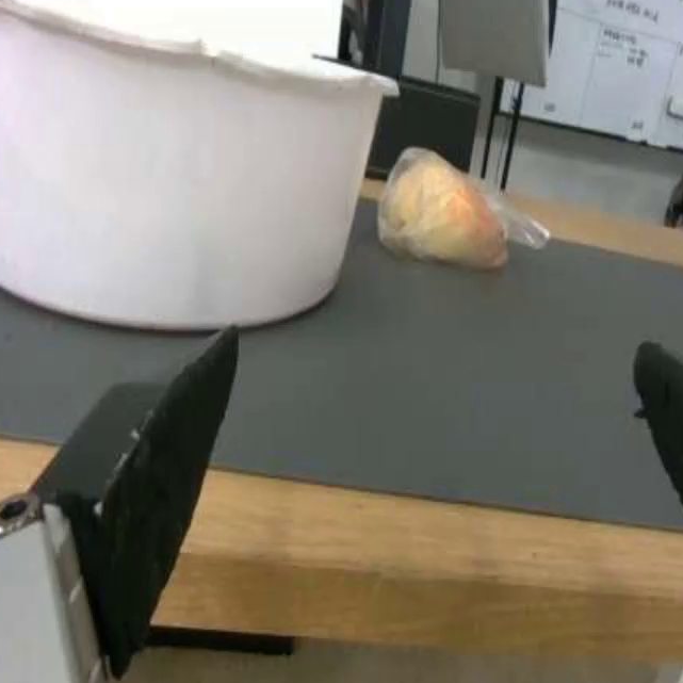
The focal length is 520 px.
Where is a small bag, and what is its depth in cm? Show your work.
Location: (443, 225)
Edges: (384, 184), (507, 258)
Apparent size = √((507 − 384)² + (258 − 184)²) = 144 px
Real size ≈ 10.6 cm
Distance = focal length × real size ÷ apparent size = 520 × 10.6 ÷ 144 = 38.3 cm
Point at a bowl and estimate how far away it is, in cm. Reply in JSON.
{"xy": [151, 176], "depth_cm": 19.0}
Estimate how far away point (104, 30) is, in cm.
16.5
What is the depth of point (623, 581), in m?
0.168
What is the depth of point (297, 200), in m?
0.228
